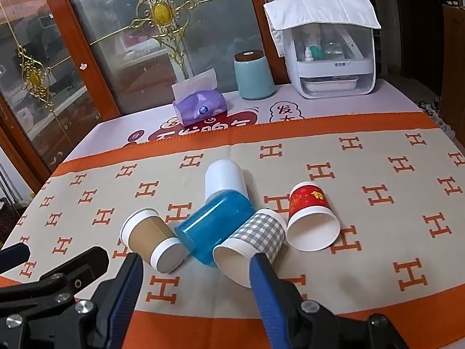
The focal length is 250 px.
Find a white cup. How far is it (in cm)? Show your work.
Pixel: (224, 178)
Edges: (204, 181), (244, 178)
Apparent span = √((244 − 204)² + (181 − 178)²) = 40 px
True span ≈ 6.5 cm
Depth = focal length × true span ÷ apparent span = 250 × 6.5 ÷ 40 = 40.6 cm
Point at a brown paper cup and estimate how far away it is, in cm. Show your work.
Pixel: (152, 238)
Edges: (129, 215), (175, 268)
Apparent span = √((175 − 129)² + (268 − 215)²) = 70 px
True span ≈ 10.4 cm
Depth = focal length × true span ÷ apparent span = 250 × 10.4 ÷ 70 = 37.1 cm
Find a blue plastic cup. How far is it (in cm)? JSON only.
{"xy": [216, 225], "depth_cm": 32.8}
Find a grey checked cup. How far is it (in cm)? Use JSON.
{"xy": [253, 240], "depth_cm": 27.8}
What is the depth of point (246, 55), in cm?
63.4
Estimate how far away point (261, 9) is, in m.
0.60
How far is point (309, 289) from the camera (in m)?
0.27
